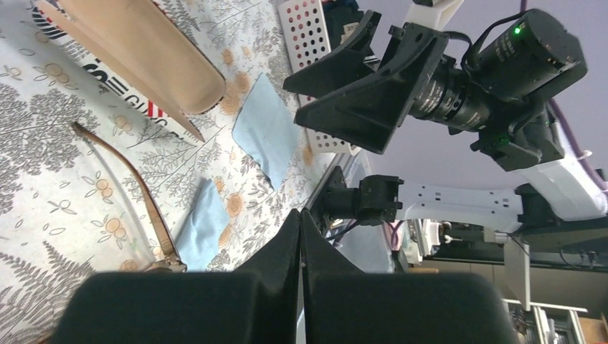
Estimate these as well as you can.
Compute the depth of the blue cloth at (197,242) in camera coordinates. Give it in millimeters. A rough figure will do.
Somewhere near 333 mm.
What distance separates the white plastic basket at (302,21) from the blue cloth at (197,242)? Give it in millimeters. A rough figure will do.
They're about 391 mm apart.
